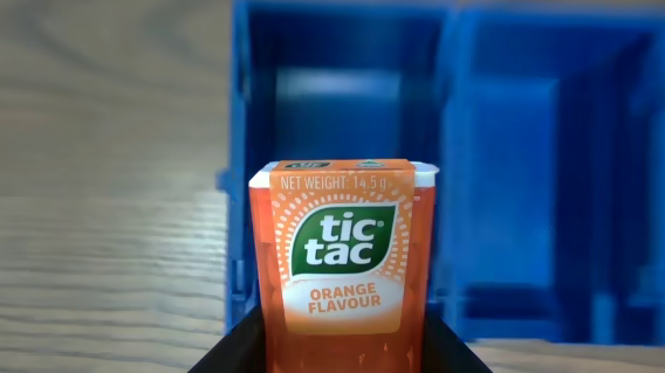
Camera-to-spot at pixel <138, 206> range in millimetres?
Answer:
242 mm
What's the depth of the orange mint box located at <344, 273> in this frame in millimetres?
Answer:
77 mm
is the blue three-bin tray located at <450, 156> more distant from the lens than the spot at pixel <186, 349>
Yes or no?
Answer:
No
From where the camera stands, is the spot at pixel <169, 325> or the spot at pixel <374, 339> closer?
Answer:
The spot at pixel <374, 339>
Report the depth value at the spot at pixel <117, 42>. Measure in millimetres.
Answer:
245 mm
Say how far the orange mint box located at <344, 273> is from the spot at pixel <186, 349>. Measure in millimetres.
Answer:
207 mm
